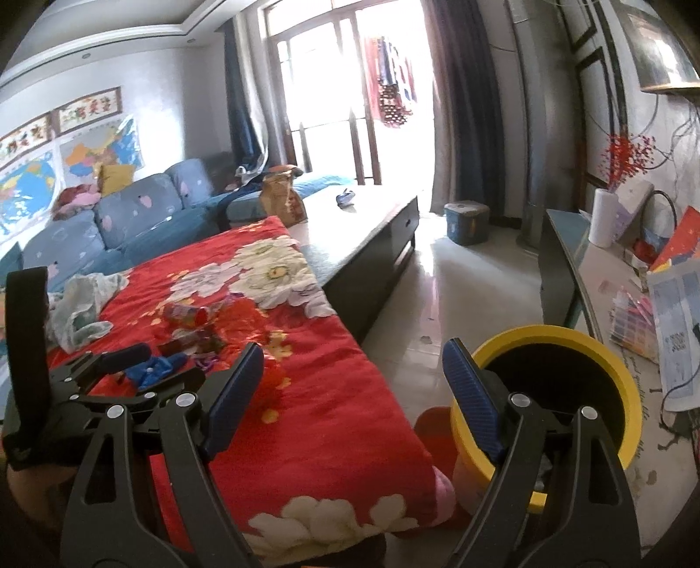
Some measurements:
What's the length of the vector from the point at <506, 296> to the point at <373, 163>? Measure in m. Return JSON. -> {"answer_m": 1.8}
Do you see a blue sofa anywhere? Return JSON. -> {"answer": true}
